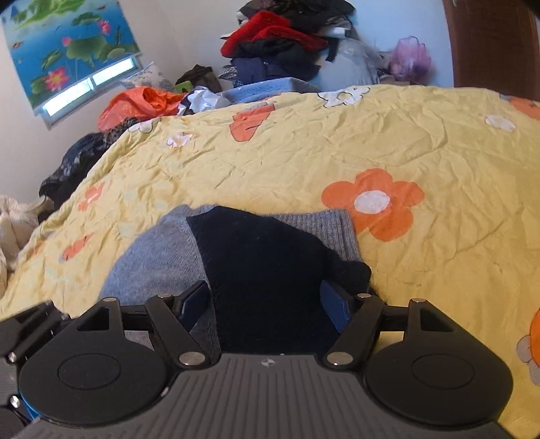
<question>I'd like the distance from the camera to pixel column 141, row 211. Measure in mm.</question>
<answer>340</answer>
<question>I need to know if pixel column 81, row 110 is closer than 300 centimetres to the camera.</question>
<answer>Yes.</answer>
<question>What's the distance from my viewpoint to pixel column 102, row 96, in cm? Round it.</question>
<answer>170</answer>
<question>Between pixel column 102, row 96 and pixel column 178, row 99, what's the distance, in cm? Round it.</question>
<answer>154</answer>
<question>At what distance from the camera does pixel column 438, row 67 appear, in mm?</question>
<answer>1339</answer>
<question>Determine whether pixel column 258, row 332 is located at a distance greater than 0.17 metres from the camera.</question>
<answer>No.</answer>
